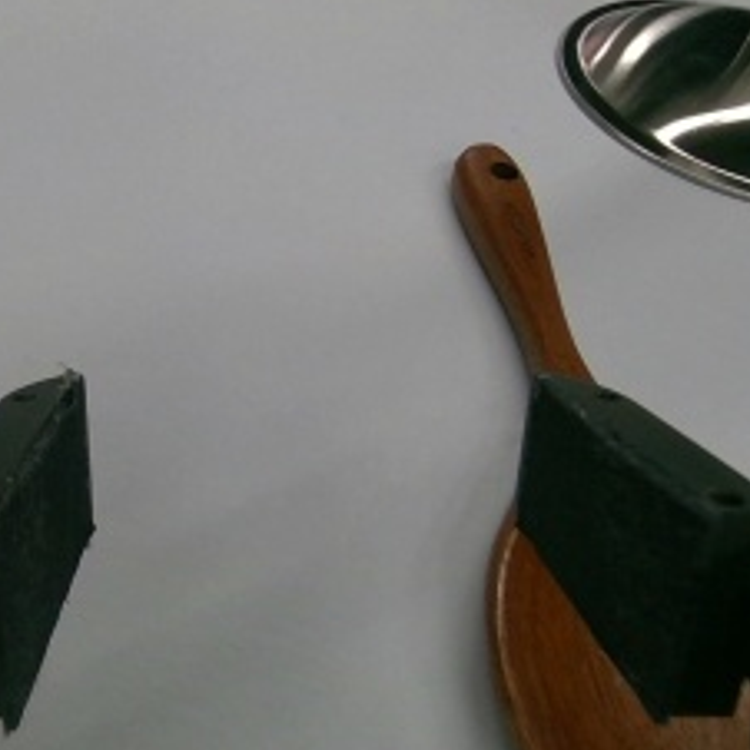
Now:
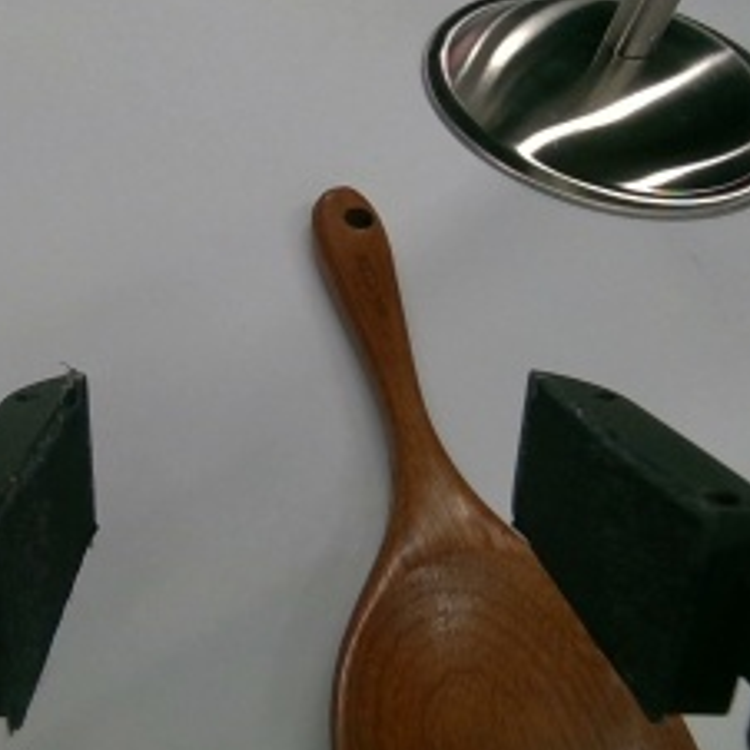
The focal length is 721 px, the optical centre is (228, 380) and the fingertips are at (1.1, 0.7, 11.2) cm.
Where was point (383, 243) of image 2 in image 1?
[527, 195]
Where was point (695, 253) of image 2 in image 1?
out of view
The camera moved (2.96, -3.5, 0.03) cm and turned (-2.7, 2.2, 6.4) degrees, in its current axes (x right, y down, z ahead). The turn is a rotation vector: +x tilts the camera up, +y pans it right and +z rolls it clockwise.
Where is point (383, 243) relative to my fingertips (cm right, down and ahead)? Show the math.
In image 1: (527, 195)
Lens distortion: small
With the camera's turn undone = (527, 195) rotated by (2.7, -2.2, -6.4) degrees = (475, 131)
Parallax in y = 131 - 243 = -112 px
Pixels from centre = 131 - 380 = -249 px
Depth = (focal length * move down - pixels from centre * move ahead) / parallax = (721 * (-3.5) - (-249) * 0.03) / (-112) = (-2523.5 - (-7.47)) / (-112) = -2516.03 / (-112) = 22.5 cm
Right of the camera = (x - centre x) * depth / focal length = (383 - 228) * 22.5 / 721 = 4.8 cm
Down from the camera = (y - centre y) * depth / focal length = (243 - 380) * 22.5 / 721 = -4.3 cm
Offset = (right, down, depth) - fingertips = (4.8, -4.3, 22.5) - (1.1, 0.7, 11.2) = (3.7, -5.0, 11.3) cm
Between the fingers? no
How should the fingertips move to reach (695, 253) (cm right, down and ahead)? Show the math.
In image 1: out of view, so can't triangulate
Depth by eye: about 24.1 cm
Right of the camera: about 15.8 cm
Down from the camera: about -4.3 cm
Offset = (right, down, depth) - fingertips = (15.8, -4.3, 24.1) - (1.1, 0.7, 11.2) = (14.7, -5.0, 12.9) cm
Between the fingers? no
